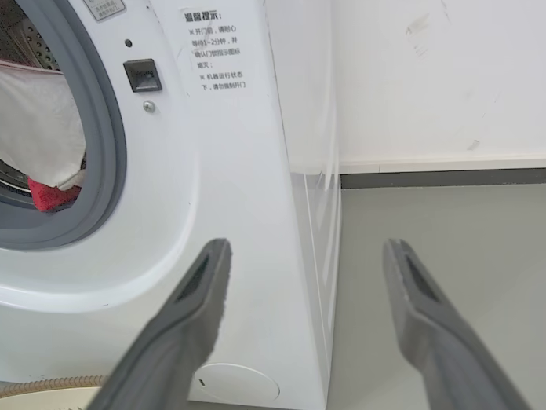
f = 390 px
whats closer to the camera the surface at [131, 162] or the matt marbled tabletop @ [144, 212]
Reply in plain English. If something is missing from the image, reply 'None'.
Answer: None
Looking at this photo, what's the depth of the surface at [318, 397] (inches)? Reply in plain English.
Answer: About 19.3 inches.
Say how far the surface at [30, 106] is from the dark skirting @ [491, 173]. (in inches) Reply in plain English. If something is missing from the image, reply 'None'.
Answer: Roughly 35.3 inches in a straight line.
